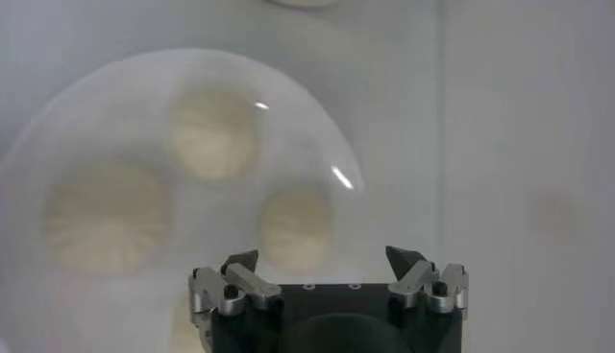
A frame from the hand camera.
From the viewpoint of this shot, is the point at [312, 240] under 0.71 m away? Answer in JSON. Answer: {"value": true}
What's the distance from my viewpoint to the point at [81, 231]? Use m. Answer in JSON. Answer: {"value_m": 0.235}
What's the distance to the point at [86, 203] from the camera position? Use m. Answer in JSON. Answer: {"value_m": 0.238}
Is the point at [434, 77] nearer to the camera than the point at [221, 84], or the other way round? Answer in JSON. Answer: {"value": "point at [221, 84]"}
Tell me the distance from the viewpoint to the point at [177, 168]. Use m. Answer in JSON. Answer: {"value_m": 0.269}
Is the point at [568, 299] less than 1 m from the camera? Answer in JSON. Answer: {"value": true}
